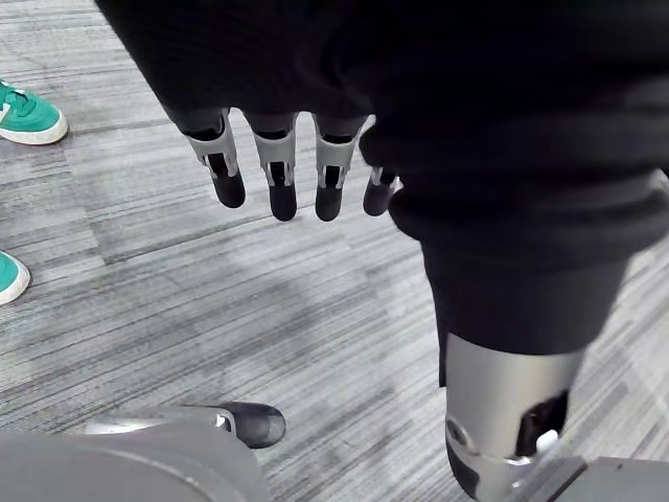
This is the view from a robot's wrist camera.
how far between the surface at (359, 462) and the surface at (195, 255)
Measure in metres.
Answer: 0.450
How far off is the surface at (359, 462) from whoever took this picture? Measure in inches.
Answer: 20.5
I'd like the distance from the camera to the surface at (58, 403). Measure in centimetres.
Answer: 43.7
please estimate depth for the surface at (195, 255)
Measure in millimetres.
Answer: 562
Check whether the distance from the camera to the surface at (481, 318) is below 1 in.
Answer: No.
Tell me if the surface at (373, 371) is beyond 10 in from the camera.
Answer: Yes.
